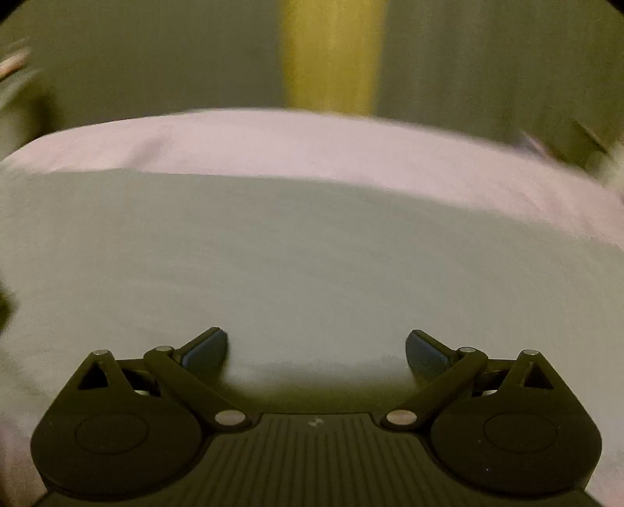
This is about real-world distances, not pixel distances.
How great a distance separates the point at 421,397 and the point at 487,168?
282 mm

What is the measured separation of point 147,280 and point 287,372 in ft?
0.32

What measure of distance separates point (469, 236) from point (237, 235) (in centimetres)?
16.1

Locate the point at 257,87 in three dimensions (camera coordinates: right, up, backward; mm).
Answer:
(-226, 654, -885)

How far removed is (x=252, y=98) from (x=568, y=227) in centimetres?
104.8

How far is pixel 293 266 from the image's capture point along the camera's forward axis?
0.17 m

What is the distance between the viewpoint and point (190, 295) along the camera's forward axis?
149 mm

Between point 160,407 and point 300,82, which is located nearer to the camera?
point 160,407

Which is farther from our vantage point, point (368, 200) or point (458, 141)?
point (458, 141)

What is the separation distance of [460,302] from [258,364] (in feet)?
0.39

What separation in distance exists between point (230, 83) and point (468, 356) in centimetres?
111.9

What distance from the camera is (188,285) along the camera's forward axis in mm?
152

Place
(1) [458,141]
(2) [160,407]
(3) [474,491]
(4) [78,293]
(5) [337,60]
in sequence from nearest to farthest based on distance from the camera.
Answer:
1. (3) [474,491]
2. (2) [160,407]
3. (4) [78,293]
4. (1) [458,141]
5. (5) [337,60]

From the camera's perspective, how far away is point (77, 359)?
0.11 metres

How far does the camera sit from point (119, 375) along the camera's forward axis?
0.213ft

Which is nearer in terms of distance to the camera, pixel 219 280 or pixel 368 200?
pixel 219 280

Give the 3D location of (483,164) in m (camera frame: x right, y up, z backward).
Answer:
(0.176, 0.113, -0.264)

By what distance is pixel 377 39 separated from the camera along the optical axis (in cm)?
73.4

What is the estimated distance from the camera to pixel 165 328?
0.14 metres

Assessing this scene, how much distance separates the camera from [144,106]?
35.74 inches

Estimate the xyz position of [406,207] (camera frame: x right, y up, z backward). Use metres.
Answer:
(0.064, 0.045, -0.204)

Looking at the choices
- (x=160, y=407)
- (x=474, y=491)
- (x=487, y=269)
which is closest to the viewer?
(x=474, y=491)

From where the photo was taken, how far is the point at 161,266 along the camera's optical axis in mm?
157
